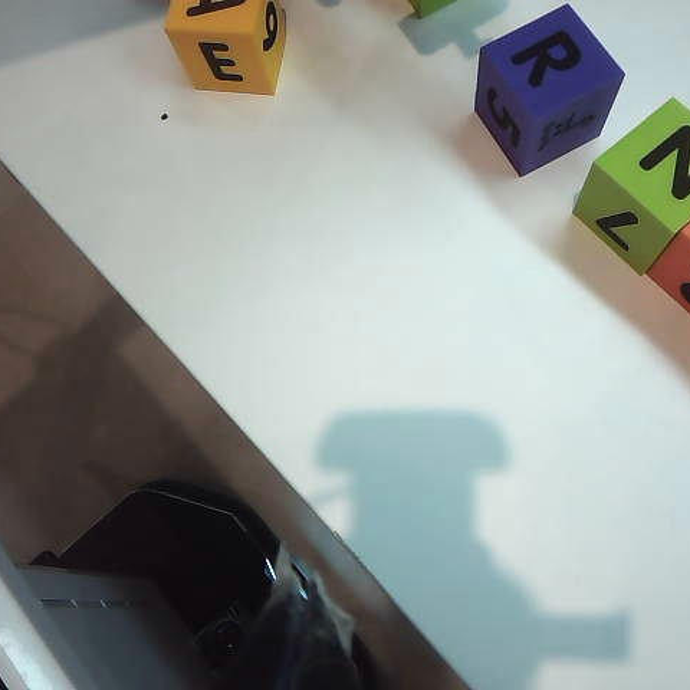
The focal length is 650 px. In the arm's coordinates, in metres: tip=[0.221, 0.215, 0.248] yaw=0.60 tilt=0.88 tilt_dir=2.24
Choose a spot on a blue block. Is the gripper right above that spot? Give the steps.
Blue block: at (549, 79)
Where the gripper would land: (389, 576)
Error right in the picture ≈ 0.080 m
Error up in the picture ≈ 0.230 m
Picture right, in the arm's axes = (cos(yaw), sin(yaw)) = (cos(0.60), sin(0.60)) = (0.825, 0.565)
Picture up, in the arm's axes = (-sin(yaw), cos(yaw)) = (-0.565, 0.825)
Move = error right × picture right + error up × picture up = 0.080 × (0.825, 0.565) + 0.230 × (-0.565, 0.825) = (-0.064, 0.235) m
New position = tip + move = (0.221, 0.215) + (-0.064, 0.235) = (0.157, 0.450) m
Distance to move = √((-0.064)² + 0.235²) = 0.244 m
Lined up (within 0.02 m)? 0.244 ≥ 0.02, so no
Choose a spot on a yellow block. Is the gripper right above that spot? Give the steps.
Yellow block: at (227, 42)
Where the gripper would land: (389, 576)
Error right in the picture ≈ -0.087 m
Error up in the picture ≈ 0.274 m
Picture right, in the arm's axes = (cos(yaw), sin(yaw)) = (cos(0.60), sin(0.60)) = (0.825, 0.565)
Picture up, in the arm's axes = (-sin(yaw), cos(yaw)) = (-0.565, 0.825)
Move = error right × picture right + error up × picture up = -0.087 × (0.825, 0.565) + 0.274 × (-0.565, 0.825) = (-0.227, 0.177) m
New position = tip + move = (0.221, 0.215) + (-0.227, 0.177) = (-0.006, 0.392) m
Distance to move = √((-0.227)² + 0.177²) = 0.288 m
Lined up (within 0.02 m)? 0.288 ≥ 0.02, so no
